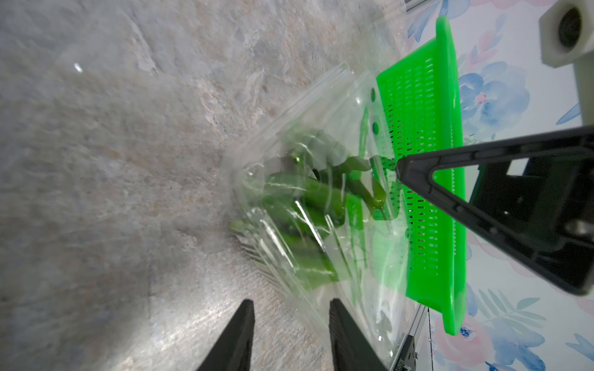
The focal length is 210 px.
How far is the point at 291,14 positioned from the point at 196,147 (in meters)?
0.154

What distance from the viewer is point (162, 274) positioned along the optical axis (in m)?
0.105

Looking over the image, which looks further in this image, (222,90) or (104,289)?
(222,90)

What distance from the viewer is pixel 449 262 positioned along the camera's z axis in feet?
0.682

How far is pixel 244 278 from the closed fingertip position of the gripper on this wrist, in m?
0.056

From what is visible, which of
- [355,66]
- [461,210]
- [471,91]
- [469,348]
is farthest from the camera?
[469,348]

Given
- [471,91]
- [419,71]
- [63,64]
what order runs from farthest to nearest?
[471,91]
[419,71]
[63,64]

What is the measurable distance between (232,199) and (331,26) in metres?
0.230

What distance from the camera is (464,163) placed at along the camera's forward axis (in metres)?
0.109

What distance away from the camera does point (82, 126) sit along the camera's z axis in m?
0.086

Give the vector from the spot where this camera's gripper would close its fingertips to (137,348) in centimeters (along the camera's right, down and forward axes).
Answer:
(-7.2, 1.9, 0.1)

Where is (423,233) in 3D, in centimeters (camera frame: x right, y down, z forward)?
(14.7, 4.7, 23.3)

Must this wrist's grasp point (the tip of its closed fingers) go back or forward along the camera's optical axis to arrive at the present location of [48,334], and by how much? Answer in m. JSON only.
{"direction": "back", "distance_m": 0.018}

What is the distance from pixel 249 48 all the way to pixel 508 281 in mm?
695

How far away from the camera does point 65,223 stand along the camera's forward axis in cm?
8.1

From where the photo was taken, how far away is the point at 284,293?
16.8cm

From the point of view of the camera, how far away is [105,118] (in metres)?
0.092

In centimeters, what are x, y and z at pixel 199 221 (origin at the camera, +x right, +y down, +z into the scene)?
(-5.4, 1.8, 12.0)

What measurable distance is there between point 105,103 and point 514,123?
0.691m

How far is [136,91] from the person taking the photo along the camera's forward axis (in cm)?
10.0

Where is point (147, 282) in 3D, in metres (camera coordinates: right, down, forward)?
(-0.070, 0.042, 0.100)

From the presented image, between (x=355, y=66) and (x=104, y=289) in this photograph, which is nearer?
(x=104, y=289)

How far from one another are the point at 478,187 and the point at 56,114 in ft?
0.822

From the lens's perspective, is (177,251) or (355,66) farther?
(355,66)

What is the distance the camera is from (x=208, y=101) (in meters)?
0.127

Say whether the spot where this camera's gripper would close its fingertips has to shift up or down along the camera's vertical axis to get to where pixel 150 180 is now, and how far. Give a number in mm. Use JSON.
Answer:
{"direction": "up", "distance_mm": 54}

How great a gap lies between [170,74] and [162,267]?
0.312 feet
